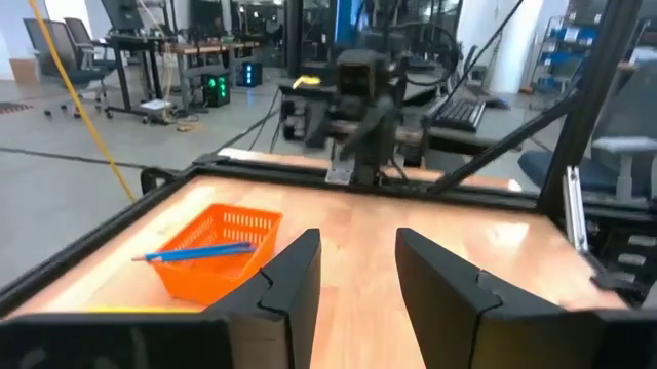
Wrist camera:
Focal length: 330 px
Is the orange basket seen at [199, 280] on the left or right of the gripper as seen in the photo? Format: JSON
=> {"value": "left"}
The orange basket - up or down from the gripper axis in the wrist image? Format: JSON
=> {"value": "down"}
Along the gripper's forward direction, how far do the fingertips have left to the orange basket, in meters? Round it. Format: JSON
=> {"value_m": 0.21}
